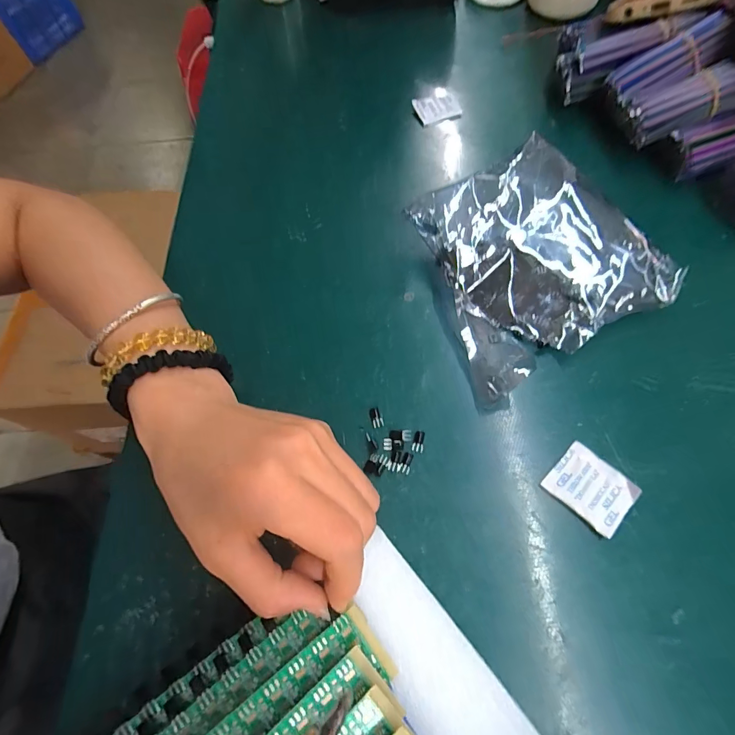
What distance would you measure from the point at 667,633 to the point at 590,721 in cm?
5.4

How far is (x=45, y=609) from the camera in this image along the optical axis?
0.997ft

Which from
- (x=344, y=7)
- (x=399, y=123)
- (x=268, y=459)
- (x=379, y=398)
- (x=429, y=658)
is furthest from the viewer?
(x=344, y=7)

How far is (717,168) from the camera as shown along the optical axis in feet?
1.02

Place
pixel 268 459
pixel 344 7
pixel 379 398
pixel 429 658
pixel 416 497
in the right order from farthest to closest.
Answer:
pixel 344 7
pixel 379 398
pixel 416 497
pixel 429 658
pixel 268 459

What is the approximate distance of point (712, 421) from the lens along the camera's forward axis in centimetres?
23.3

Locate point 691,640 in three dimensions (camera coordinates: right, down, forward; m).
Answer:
(0.150, 0.126, 0.185)

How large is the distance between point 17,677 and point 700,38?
2.210 feet

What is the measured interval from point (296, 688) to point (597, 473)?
0.18 meters

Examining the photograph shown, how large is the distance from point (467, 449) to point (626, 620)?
0.352 feet

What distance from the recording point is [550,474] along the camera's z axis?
0.22m

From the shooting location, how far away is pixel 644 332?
256 mm

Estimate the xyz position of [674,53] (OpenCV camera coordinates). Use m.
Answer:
(0.239, -0.244, 0.310)

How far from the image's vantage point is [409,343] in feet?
0.87

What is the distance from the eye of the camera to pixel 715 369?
0.810 feet

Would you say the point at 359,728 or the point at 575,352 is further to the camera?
the point at 575,352

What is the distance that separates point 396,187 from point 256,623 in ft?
1.03

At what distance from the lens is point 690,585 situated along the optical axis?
7.68 inches

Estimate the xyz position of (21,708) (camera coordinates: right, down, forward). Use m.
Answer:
(-0.229, 0.226, 0.264)

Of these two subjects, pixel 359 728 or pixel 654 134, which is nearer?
pixel 359 728

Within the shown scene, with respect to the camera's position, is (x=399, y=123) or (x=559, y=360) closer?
(x=559, y=360)

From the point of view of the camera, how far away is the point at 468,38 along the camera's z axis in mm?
421

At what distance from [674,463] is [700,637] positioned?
83 millimetres
